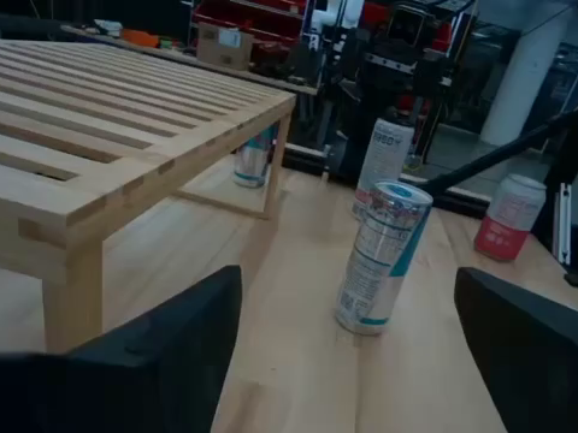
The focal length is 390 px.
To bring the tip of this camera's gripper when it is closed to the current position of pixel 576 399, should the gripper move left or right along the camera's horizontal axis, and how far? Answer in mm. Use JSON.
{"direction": "right", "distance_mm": 29}

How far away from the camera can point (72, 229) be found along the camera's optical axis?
0.412 feet

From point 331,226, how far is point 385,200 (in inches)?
9.63

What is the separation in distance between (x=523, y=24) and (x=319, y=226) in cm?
536.8

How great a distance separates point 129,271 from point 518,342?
1.154 feet

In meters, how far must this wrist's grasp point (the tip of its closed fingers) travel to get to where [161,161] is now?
0.11

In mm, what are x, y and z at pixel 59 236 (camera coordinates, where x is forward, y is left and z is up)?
(124, 69, -6)

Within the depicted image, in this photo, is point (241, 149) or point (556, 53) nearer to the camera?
point (241, 149)

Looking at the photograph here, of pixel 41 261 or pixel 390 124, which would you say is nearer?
pixel 41 261

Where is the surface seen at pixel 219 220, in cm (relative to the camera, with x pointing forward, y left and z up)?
(49.6, 8.5, -0.5)

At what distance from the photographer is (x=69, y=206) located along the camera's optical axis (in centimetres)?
12.6

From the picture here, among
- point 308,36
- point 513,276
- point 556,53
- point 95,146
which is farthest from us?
point 556,53

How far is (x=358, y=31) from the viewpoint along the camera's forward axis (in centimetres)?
52.2

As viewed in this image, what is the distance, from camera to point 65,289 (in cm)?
13.2

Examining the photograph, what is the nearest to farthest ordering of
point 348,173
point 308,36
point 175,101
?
point 175,101, point 348,173, point 308,36

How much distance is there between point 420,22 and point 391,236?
1.216 ft

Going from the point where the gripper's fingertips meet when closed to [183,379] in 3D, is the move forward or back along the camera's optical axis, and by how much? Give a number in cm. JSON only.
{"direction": "back", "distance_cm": 3.8}

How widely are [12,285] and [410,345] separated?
1.102 feet

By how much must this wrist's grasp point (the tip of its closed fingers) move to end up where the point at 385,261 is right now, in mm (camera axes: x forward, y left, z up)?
(211, -62, -18)

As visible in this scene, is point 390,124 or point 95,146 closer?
point 95,146

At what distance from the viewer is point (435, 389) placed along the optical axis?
308 millimetres

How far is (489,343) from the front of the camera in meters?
0.09

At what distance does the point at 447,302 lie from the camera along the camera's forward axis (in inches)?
16.97

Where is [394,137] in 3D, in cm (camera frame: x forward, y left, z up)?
(52.8, -14.5, 10.8)

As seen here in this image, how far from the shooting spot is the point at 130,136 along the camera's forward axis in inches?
7.81

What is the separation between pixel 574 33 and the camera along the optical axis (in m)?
4.36

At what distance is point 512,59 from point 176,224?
5.44 m
